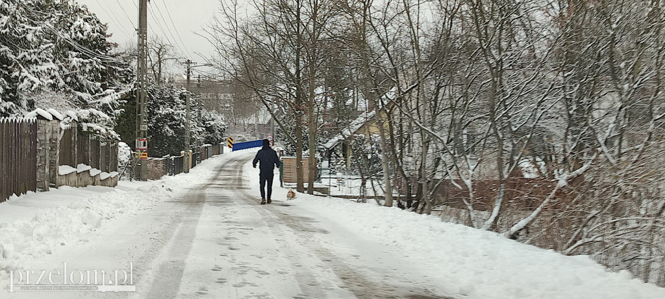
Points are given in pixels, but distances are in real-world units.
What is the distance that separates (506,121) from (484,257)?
4.67m

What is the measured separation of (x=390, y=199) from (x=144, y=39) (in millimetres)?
16447

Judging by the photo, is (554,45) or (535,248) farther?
(554,45)

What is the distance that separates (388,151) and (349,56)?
307 centimetres

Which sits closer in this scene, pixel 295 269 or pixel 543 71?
pixel 295 269

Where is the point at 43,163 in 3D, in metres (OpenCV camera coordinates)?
(-6.73, 0.33, 13.64)

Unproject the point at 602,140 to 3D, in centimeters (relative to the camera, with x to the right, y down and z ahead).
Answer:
(483, -16, 1048)

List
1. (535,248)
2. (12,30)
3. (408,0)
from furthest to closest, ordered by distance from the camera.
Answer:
(12,30) → (408,0) → (535,248)

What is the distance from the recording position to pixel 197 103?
203 ft

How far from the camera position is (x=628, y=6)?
10.8 m

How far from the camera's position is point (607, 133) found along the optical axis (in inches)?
407

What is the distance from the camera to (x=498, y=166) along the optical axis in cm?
1121

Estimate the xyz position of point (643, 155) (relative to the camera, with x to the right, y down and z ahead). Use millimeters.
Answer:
(4798, 95, 9039)

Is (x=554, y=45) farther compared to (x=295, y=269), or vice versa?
(x=554, y=45)

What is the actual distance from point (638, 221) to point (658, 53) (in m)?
3.70

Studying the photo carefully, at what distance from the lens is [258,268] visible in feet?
22.9

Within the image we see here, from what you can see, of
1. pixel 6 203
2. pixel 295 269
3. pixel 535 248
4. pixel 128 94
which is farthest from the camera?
pixel 128 94

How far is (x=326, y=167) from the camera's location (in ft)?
143

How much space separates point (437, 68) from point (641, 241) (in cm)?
796

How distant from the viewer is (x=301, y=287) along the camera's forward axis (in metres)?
6.14

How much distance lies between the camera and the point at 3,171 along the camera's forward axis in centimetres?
1112

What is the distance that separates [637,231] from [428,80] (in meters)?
8.19

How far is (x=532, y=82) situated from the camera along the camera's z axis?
1201 cm
